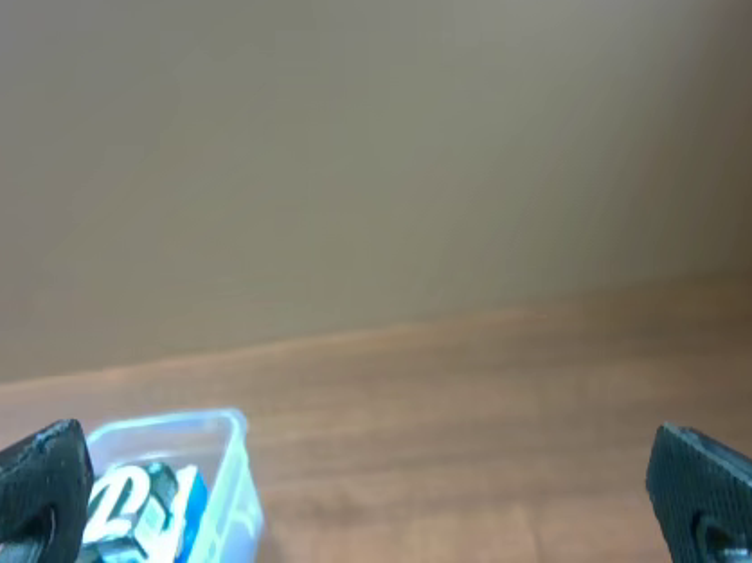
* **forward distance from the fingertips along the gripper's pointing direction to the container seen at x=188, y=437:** 11.0 inches
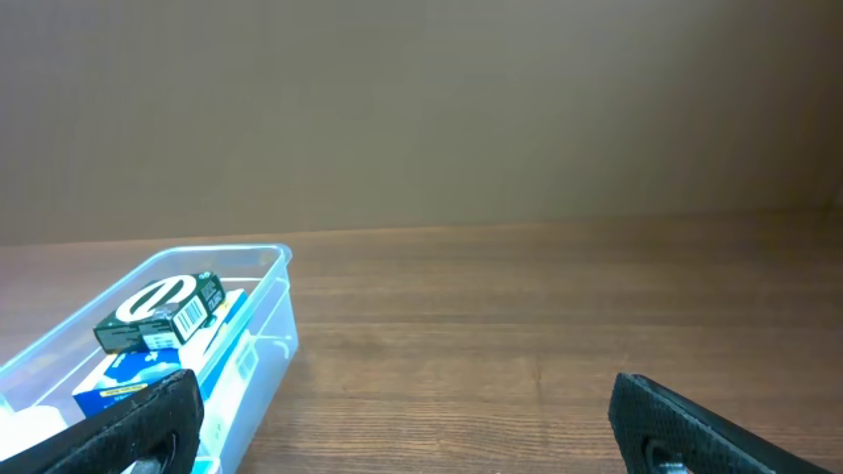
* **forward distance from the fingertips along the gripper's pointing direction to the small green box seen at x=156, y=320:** 6.7 inches
